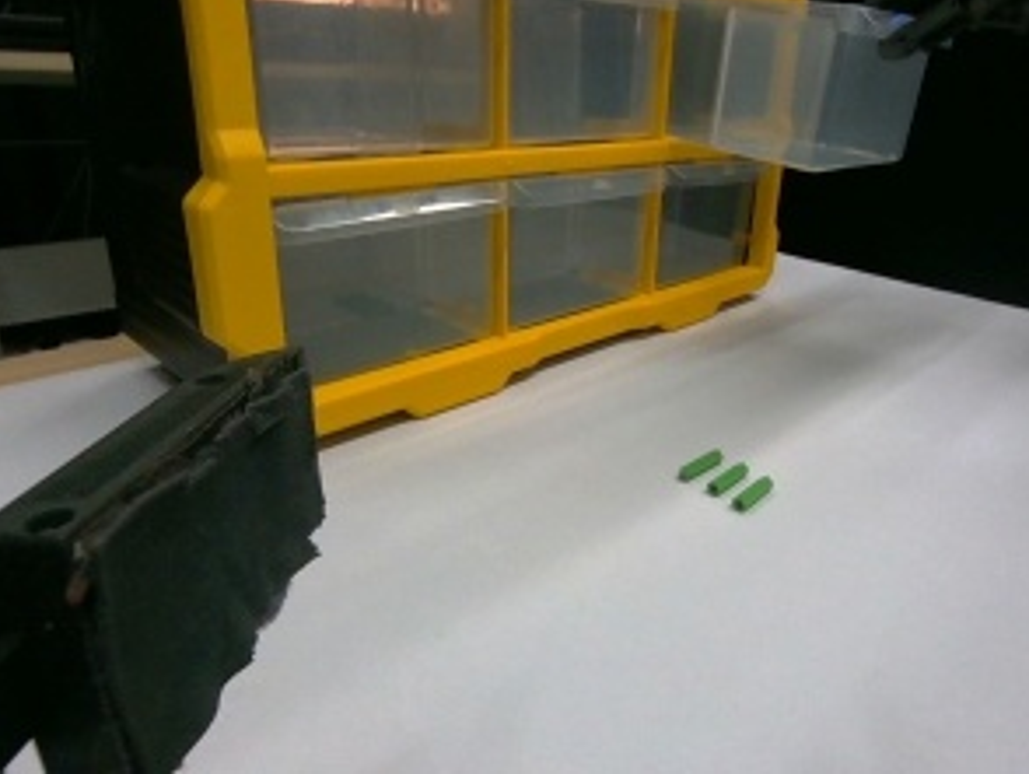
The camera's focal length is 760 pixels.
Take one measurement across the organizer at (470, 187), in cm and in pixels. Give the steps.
Actual size: about 40.8 cm
Edge pixels: (99, 183), (778, 183)
Apparent size = 778 - 99 = 679 px
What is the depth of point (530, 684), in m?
0.215
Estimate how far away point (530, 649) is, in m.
0.228
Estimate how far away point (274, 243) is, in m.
0.286
